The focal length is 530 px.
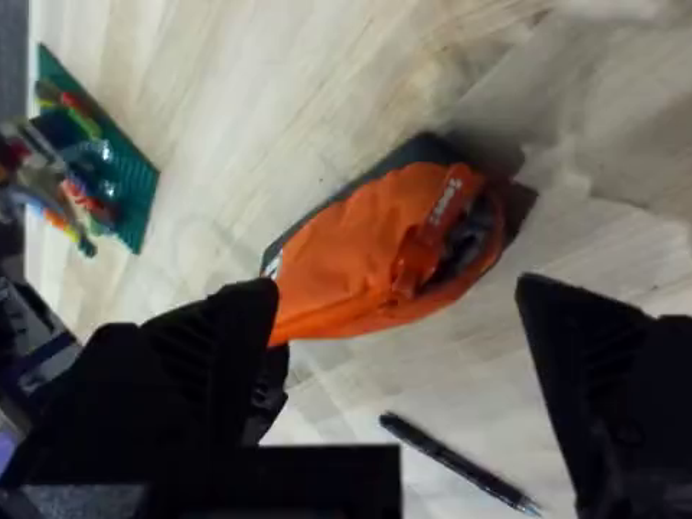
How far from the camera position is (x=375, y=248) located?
23.5 cm

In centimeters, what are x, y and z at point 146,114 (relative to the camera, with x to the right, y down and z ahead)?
(-16.3, -11.9, 44.7)

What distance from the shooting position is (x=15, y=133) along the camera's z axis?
1.668 feet

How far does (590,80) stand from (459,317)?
0.173m

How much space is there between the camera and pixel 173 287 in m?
0.603

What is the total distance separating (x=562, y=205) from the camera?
0.249 metres

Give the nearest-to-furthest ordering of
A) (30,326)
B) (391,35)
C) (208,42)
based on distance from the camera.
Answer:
(391,35) < (208,42) < (30,326)

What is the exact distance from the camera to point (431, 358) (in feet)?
1.246

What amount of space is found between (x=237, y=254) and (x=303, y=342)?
0.099 m

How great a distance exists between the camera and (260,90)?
34.5cm

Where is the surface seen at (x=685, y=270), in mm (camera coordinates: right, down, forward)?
(154, 5, 227)

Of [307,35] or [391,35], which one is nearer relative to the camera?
[391,35]

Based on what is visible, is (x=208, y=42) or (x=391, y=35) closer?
(x=391, y=35)

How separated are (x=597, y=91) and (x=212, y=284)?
415mm

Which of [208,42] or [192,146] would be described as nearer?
[208,42]

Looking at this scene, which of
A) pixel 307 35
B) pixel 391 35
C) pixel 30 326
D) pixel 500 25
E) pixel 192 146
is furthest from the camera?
pixel 30 326

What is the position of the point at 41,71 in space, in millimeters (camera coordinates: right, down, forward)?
(-283, -176, 515)

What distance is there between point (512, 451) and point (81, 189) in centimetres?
47.4

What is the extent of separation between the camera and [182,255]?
0.547 m

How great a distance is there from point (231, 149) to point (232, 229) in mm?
84

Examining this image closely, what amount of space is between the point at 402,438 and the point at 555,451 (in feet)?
0.447

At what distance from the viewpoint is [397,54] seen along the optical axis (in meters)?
0.265

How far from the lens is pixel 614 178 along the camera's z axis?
0.226 metres
